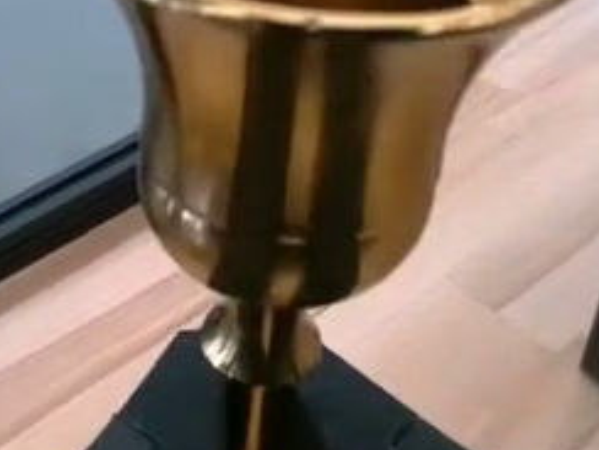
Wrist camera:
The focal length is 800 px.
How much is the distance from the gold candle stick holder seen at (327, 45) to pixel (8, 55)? 218.9 centimeters.
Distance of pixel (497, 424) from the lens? 24.4 centimeters.
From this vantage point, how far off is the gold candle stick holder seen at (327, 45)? 6.2 centimeters.
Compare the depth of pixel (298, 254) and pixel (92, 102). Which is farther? Pixel (92, 102).
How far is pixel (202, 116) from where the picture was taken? 6.9 centimeters.
